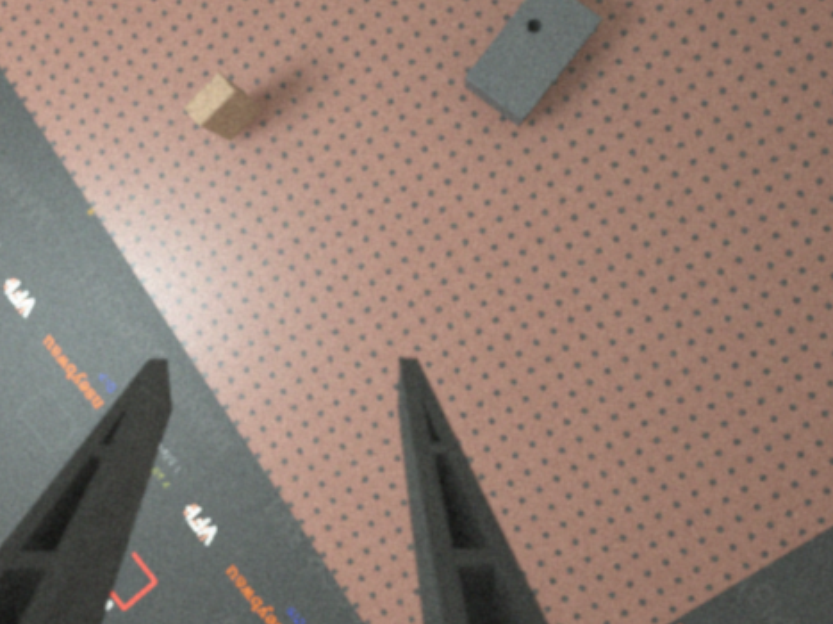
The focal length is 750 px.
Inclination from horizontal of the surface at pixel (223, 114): 89 deg
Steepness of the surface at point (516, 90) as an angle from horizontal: 0 deg
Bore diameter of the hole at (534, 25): 0.3 inches
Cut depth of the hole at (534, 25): 0.5 inches
